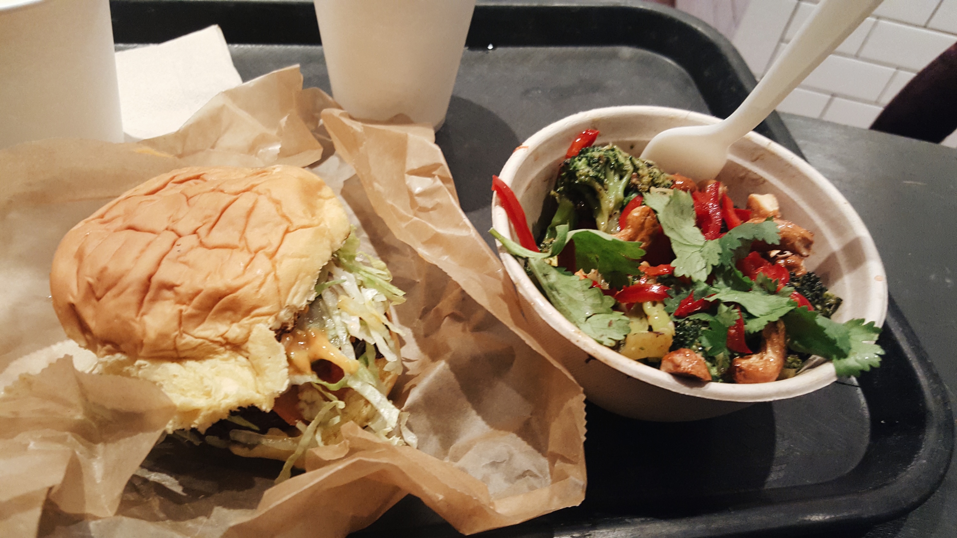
Determine whether the broccoli floret at (606, 181) is wider than 2 cm. Answer yes or no.
Answer:
Yes.
Does the burger at (236, 307) measure less than 7 cm from side to side? Answer yes or no.
Answer:
No.
At what distance from the camera does the white napkin at (171, 81) appear? [cm]
Answer:
That's 33.2 cm.
I need the length of the broccoli salad at (683, 273). [cm]
Answer:
Looks like 14.3 cm.
